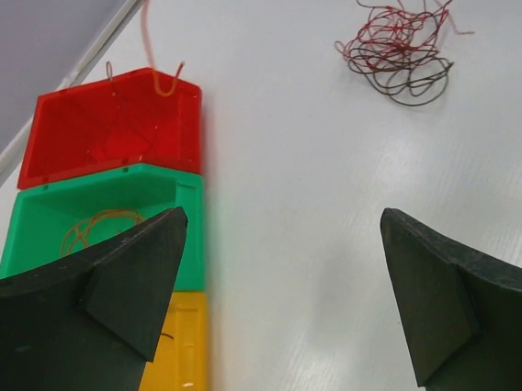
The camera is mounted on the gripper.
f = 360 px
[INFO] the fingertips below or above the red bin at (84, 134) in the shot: below
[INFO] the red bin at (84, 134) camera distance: 17.5 inches
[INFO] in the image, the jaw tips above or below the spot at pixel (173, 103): below
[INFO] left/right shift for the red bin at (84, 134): left by 10.2 inches
